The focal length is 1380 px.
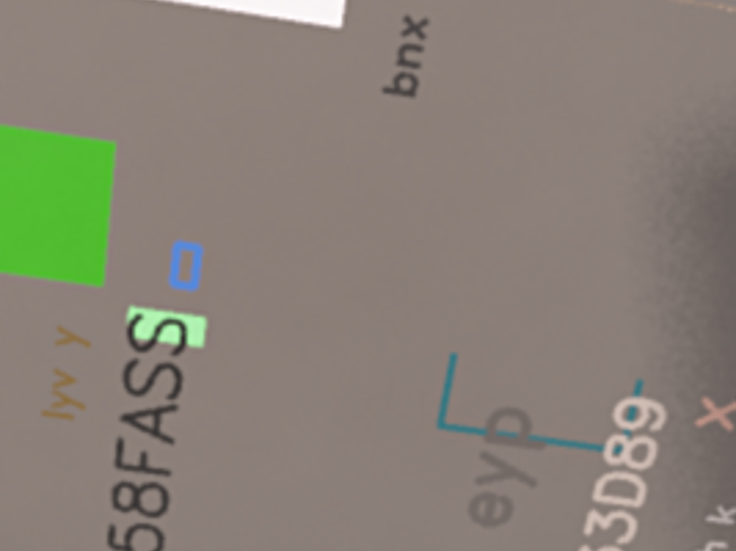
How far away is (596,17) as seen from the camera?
144mm

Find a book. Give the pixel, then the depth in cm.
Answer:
[296, 428], 16.1 cm

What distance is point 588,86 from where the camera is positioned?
0.15 metres

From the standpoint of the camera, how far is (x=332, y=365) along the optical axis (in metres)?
0.16

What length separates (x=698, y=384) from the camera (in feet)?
0.52

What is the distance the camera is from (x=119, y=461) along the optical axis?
0.532ft

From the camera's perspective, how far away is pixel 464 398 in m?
0.16
